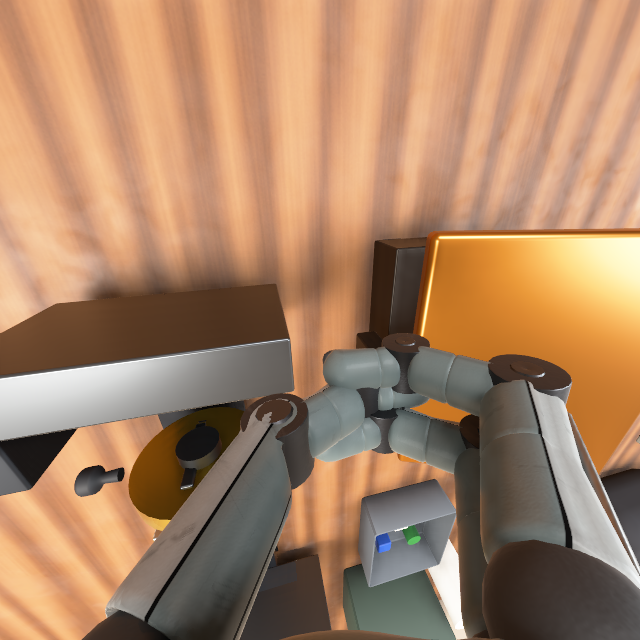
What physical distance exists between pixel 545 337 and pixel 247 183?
0.262 m

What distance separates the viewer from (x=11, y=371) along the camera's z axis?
0.128 metres

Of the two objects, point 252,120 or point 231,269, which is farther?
point 231,269

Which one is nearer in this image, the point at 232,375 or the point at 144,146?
the point at 232,375

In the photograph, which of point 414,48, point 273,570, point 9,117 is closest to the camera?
point 9,117

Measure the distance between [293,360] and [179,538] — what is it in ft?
0.871

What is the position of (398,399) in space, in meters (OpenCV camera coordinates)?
(0.028, 0.028, 0.092)

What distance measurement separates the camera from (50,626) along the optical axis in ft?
1.385

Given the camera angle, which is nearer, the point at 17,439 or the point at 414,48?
the point at 17,439

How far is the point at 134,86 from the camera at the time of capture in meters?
0.186

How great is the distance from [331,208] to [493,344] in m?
0.180

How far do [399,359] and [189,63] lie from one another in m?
0.251

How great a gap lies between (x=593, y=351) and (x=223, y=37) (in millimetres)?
346

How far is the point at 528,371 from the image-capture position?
67 mm

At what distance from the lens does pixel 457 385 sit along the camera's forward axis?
75 mm

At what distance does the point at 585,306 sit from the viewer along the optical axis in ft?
0.572

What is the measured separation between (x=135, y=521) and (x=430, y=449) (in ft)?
1.553

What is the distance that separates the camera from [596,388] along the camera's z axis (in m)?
0.200

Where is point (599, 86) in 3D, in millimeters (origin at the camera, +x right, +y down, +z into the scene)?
(275, -230, 257)

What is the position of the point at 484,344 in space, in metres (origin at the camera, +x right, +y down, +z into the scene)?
(0.122, 0.018, 0.195)

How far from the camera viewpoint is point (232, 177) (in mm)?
222

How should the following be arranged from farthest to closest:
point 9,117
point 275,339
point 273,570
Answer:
point 273,570 → point 9,117 → point 275,339

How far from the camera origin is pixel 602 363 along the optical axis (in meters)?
0.190
